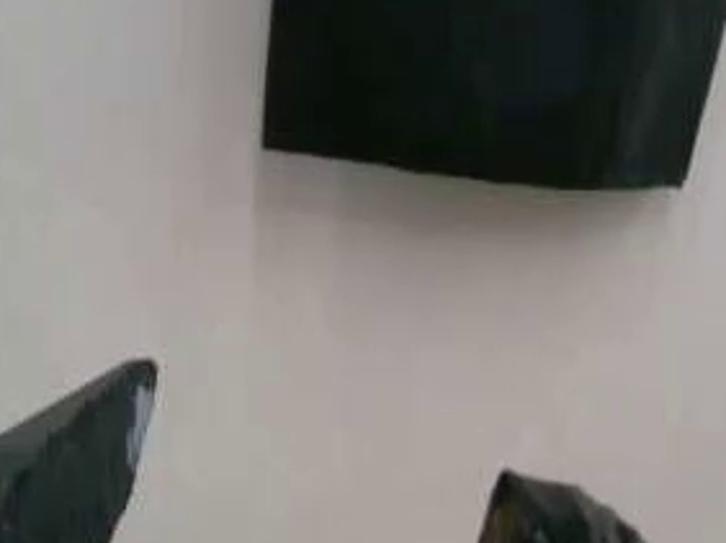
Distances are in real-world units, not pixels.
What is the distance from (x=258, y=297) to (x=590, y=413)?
0.28 metres

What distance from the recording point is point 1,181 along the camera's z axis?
1.667 feet

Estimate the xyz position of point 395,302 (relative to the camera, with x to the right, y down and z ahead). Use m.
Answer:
(0.024, 0.017, 0.589)

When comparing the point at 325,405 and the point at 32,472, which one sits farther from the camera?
the point at 325,405

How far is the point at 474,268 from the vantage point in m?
0.59

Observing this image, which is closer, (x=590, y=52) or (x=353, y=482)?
(x=590, y=52)

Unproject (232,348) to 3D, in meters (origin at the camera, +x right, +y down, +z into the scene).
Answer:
(-0.087, 0.041, 0.575)

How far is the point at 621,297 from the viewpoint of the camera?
630mm

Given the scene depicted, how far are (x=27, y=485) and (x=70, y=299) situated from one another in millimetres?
468

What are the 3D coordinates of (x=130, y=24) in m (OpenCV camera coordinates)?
(-0.131, -0.104, 0.495)

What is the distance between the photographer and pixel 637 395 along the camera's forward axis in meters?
0.66

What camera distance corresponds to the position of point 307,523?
63.6 centimetres

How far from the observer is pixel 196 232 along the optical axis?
543mm

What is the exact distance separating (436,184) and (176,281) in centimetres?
17.8

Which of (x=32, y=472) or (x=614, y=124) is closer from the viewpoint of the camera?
(x=32, y=472)

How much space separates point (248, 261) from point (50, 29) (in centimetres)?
15.4

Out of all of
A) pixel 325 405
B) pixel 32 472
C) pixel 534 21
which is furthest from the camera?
pixel 325 405

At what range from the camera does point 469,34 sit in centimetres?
49.6

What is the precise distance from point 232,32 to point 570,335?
0.986 ft

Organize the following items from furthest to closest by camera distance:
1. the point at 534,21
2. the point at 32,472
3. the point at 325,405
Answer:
1. the point at 325,405
2. the point at 534,21
3. the point at 32,472

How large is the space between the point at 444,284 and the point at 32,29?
11.23 inches

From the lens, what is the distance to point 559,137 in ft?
1.76

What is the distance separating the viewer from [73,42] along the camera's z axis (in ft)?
1.61
